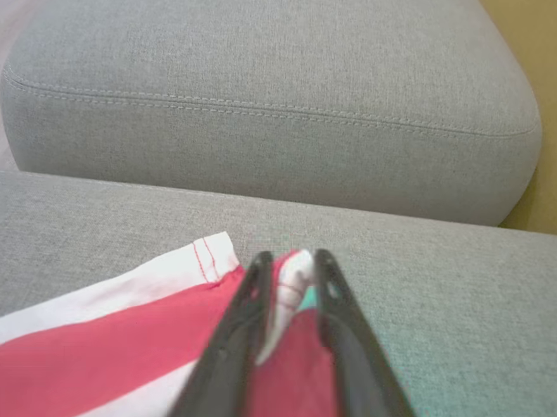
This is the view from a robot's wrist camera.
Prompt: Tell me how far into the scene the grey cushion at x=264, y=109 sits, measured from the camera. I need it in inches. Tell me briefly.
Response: Somewhere near 11.0 inches.

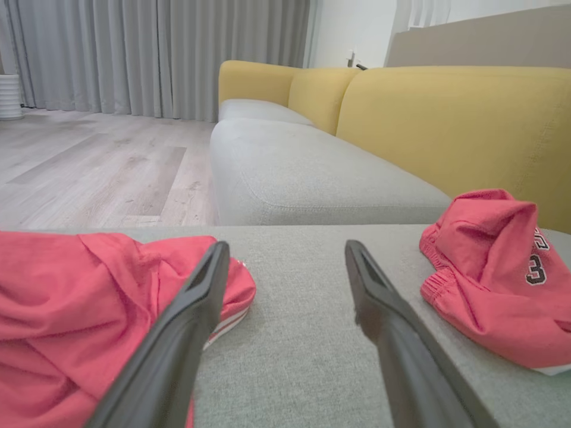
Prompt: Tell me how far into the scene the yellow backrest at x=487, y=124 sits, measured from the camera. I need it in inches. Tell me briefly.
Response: Somewhere near 28.6 inches.

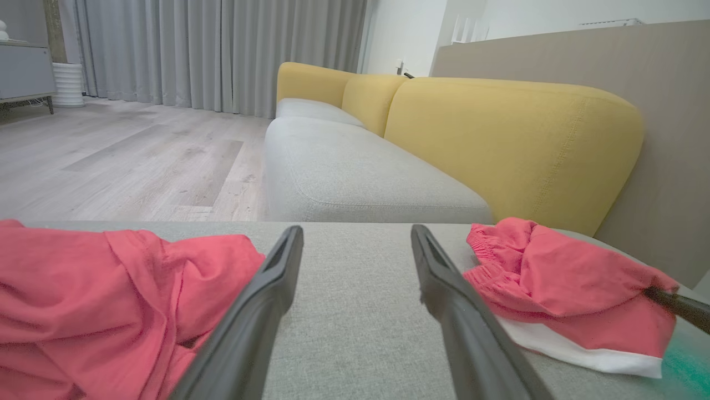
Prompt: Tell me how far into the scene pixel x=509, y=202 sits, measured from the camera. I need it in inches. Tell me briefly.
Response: Somewhere near 29.6 inches.

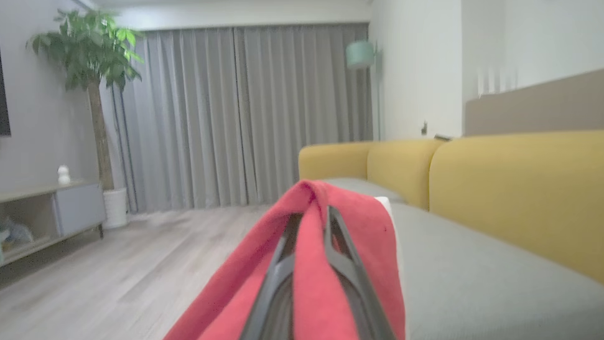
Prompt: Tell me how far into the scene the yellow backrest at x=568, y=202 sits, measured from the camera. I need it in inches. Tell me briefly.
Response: Somewhere near 30.0 inches.

